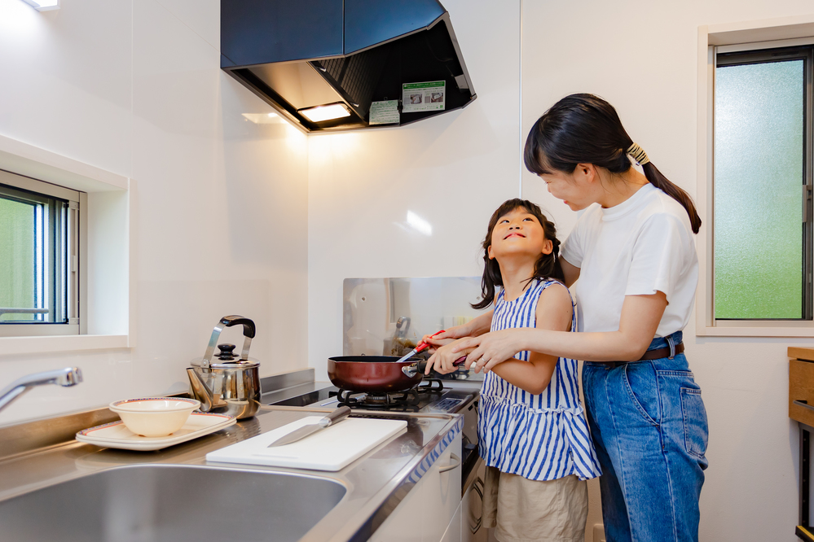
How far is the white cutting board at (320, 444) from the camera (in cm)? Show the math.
Edges: (206, 458), (406, 423)
Real size parallel to the image plane ≈ 30.0 cm
Size in pixels = √((406 − 206)² + (458 − 423)²) = 203 px
Focal length ≈ 540 px
Distance from the camera = focal length × real size / size in pixels = 540 × 30.0 / 203 = 79.8 cm
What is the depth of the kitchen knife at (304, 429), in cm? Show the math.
Edges: (273, 446), (350, 407)
Real size parallel to the image plane ≈ 14.6 cm
Size in pixels = √((350 − 273)² + (446 − 407)²) = 86 px
Distance from the camera = focal length × real size / size in pixels = 540 × 14.6 / 86 = 91.7 cm
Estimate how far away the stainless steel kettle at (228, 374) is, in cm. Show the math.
Edges: (236, 315), (236, 419)
Real size parallel to the image plane ≈ 20.2 cm
Size in pixels = 419 − 315 = 104 px
Distance from the camera = focal length × real size / size in pixels = 540 × 20.2 / 104 = 104.9 cm
